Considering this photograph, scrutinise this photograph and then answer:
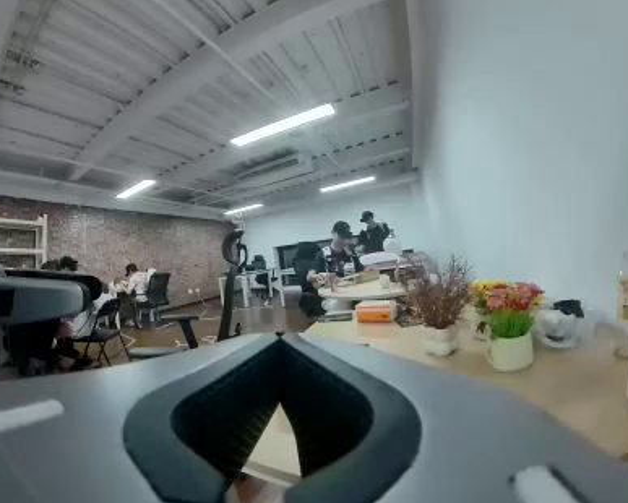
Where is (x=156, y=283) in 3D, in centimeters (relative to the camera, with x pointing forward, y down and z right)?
(396.4, 66.4, -286.4)

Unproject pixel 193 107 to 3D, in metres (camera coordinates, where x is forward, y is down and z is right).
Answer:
(2.575, -1.851, -1.550)

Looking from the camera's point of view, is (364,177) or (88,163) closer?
(88,163)

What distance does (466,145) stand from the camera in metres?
1.658

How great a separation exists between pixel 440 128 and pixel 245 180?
393.3 centimetres

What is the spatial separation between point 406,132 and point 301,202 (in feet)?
9.010

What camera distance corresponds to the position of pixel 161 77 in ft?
6.110

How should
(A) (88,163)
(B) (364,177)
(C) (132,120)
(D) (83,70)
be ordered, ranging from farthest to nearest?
(B) (364,177) → (A) (88,163) → (C) (132,120) → (D) (83,70)

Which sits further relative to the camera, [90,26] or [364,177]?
[364,177]

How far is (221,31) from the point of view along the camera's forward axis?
1.576 metres

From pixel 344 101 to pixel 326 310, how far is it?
9.300 feet

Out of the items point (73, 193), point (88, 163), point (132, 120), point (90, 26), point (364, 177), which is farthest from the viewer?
point (364, 177)

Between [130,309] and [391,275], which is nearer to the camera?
[391,275]

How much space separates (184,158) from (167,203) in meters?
1.476

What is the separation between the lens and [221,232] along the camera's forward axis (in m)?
5.675

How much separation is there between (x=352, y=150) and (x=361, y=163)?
0.338m

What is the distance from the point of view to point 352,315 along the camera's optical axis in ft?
3.959

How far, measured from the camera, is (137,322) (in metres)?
3.827

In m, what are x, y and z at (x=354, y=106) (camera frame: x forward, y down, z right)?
(3.065, -2.032, 0.621)

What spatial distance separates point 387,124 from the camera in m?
4.115

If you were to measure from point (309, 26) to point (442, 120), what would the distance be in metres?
1.574

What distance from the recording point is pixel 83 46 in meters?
1.093

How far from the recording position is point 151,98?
6.300 ft
